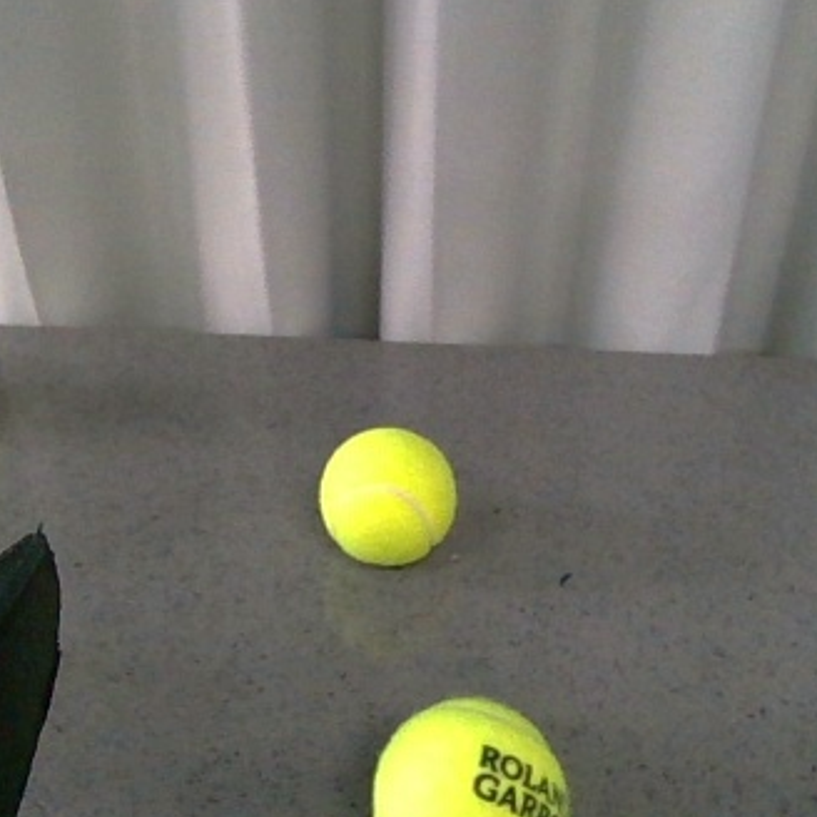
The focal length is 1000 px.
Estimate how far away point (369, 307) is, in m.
0.729
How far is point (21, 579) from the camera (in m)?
0.090
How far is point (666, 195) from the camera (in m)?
0.640
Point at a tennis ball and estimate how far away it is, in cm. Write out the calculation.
Location: (469, 783)
Edges: (374, 804), (569, 804)
Span in pixels = 569 − 374 = 195 px
True span ≈ 6.6 cm
Depth = focal length × true span ÷ span in pixels = 1000 × 6.6 ÷ 195 = 33.8 cm
